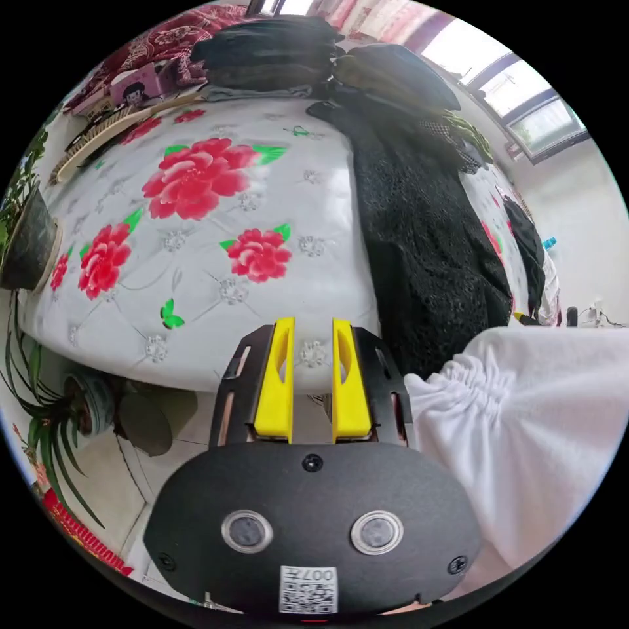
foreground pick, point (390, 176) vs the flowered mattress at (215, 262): flowered mattress at (215, 262)
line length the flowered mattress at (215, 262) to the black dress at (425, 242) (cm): 34
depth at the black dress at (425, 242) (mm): 284
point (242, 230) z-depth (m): 0.21
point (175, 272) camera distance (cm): 19
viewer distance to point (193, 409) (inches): 32
